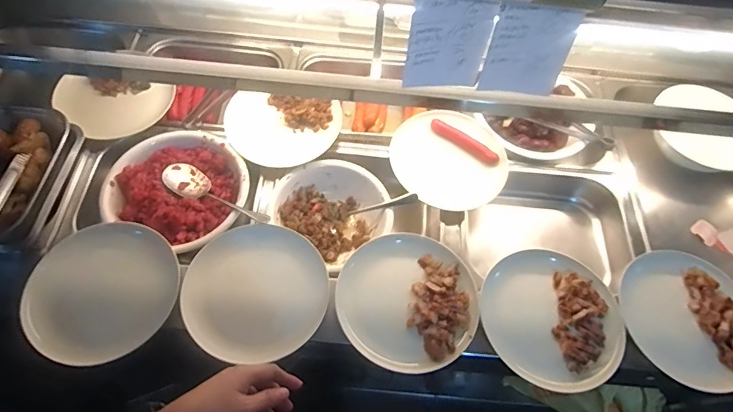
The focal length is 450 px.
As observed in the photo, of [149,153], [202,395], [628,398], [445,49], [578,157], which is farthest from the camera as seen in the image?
[628,398]

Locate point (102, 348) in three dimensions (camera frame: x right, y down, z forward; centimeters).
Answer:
(-37.1, 20.1, 62.6)

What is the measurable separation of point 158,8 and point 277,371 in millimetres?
878

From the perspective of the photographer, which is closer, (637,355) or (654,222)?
(637,355)

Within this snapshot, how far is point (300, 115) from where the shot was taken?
87.7 cm

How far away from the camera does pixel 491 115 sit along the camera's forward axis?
0.987 m

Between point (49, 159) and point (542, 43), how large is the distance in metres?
0.787

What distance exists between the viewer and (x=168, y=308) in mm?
662

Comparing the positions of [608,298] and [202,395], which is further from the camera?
[608,298]

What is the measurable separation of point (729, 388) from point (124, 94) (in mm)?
1155

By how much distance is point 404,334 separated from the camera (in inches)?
27.20

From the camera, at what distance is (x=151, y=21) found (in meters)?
1.017

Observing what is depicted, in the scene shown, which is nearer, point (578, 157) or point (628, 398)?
point (578, 157)

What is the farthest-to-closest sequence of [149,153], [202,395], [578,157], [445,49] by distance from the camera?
[578,157] → [149,153] → [445,49] → [202,395]

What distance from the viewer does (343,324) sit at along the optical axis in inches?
26.66

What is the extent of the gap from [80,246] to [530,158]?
81.3 cm

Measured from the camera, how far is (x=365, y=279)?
2.374 ft

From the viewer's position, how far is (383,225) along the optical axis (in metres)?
0.810

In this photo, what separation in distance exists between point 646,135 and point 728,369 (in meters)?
0.540

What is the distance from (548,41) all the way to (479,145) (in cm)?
40.1

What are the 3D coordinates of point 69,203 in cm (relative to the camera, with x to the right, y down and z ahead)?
(-52.6, -0.4, 78.6)

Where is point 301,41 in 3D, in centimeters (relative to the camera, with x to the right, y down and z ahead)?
(-14.9, -37.6, 102.6)

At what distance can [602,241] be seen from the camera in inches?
34.02
